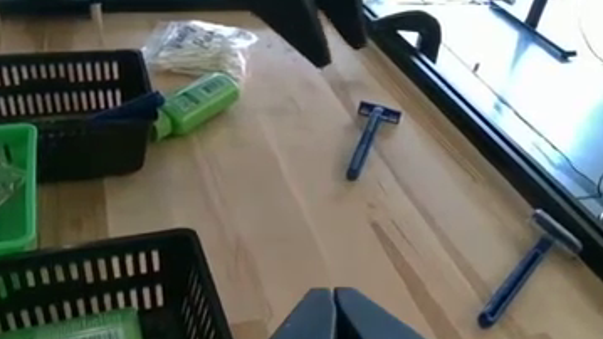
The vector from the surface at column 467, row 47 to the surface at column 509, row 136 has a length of 2677 millimetres.
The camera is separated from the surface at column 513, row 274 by 361 millimetres.
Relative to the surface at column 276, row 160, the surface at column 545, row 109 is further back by 2041 millimetres.
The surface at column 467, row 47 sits 2986 millimetres from the camera.
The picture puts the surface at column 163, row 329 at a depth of 293 millimetres.
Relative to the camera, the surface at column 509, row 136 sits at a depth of 481 millimetres.
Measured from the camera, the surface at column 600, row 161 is 2164 millimetres away.
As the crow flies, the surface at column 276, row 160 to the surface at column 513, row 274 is 197 millimetres.
